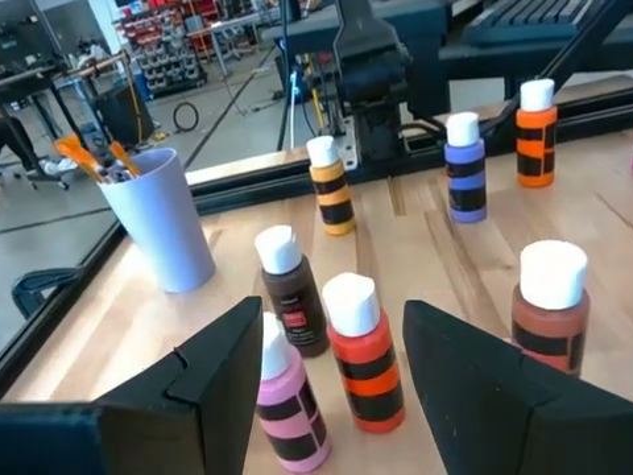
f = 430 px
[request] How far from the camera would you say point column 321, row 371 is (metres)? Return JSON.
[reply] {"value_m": 0.304}
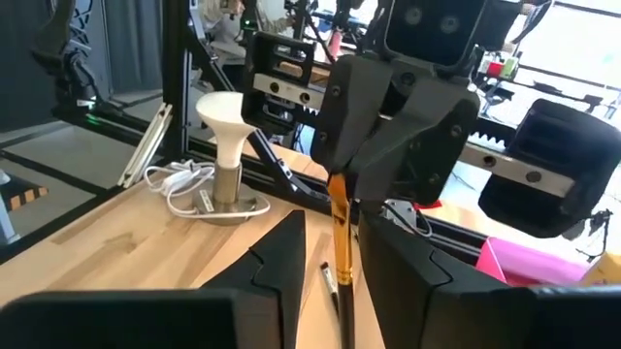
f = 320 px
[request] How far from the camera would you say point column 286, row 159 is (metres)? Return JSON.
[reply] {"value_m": 0.659}
